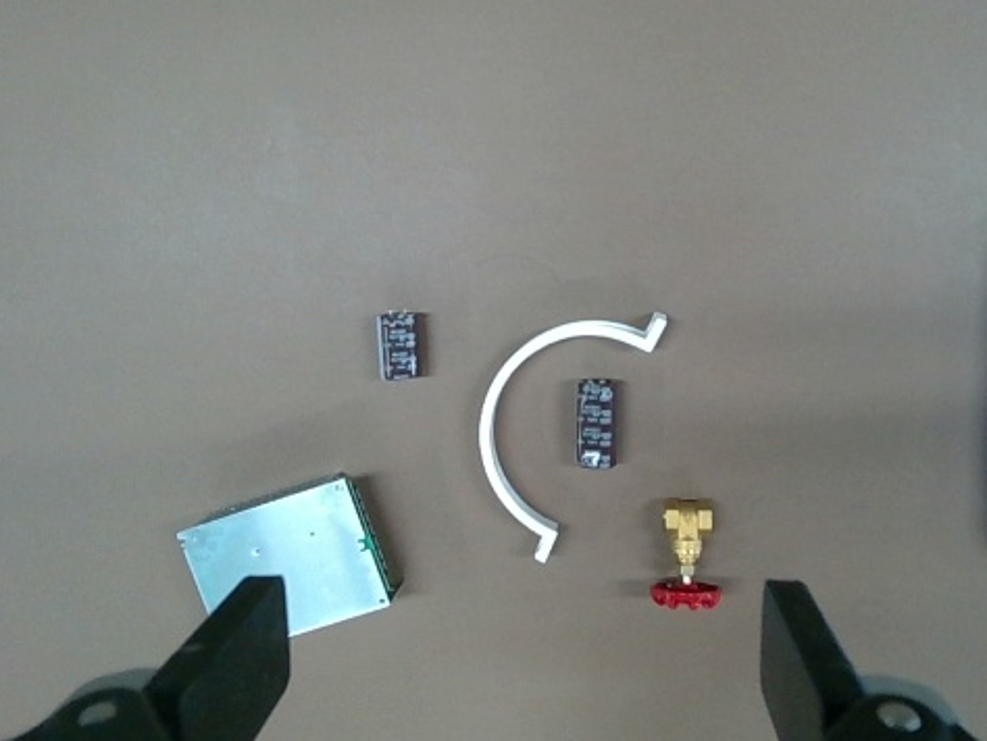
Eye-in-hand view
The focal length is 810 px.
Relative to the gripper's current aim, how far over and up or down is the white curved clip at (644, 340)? About 5.8 cm right and 1.1 cm up.
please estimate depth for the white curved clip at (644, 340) Close to 57.1 cm.
